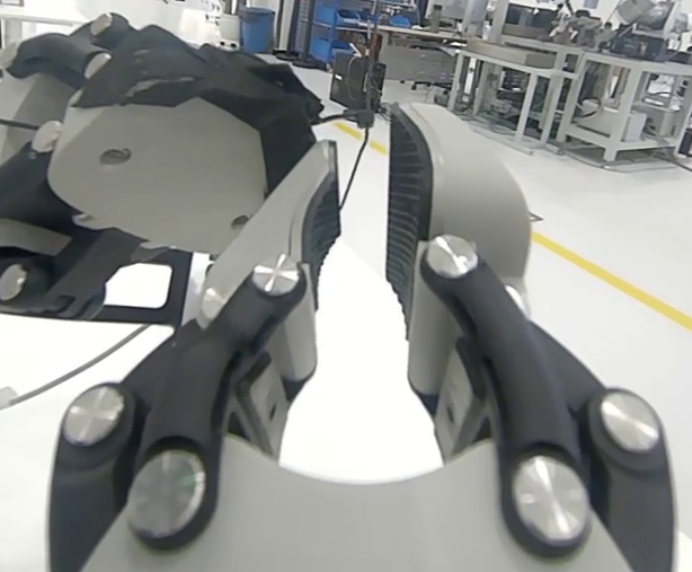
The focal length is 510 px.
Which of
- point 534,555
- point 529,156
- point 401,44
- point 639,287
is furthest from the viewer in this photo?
point 401,44

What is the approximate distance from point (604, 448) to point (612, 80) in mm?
4290

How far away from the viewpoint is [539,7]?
12.162ft

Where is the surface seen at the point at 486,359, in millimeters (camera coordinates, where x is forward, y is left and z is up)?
(77, -20, -9)

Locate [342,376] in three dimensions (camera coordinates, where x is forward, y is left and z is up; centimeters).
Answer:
(50.1, 0.3, -7.4)

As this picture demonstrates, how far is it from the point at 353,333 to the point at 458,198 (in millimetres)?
464

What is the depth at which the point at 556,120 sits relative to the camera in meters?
3.813

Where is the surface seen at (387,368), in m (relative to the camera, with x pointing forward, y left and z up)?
(0.518, -0.040, -0.070)

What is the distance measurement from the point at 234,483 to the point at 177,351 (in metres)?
0.022

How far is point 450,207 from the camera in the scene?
0.094 m

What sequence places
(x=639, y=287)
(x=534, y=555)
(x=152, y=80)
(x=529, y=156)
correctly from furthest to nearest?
(x=529, y=156) → (x=639, y=287) → (x=152, y=80) → (x=534, y=555)

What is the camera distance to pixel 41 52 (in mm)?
101

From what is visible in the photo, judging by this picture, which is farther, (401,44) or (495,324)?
(401,44)

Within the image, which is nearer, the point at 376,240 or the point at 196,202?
the point at 196,202

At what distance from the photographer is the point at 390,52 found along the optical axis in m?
4.121

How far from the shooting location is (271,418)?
90 millimetres

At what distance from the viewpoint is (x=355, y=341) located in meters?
0.544

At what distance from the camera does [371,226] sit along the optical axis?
7.463 ft

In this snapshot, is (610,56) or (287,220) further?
(610,56)

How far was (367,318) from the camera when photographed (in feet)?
1.902

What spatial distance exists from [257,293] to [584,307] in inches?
81.24

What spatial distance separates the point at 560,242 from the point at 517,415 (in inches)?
99.35
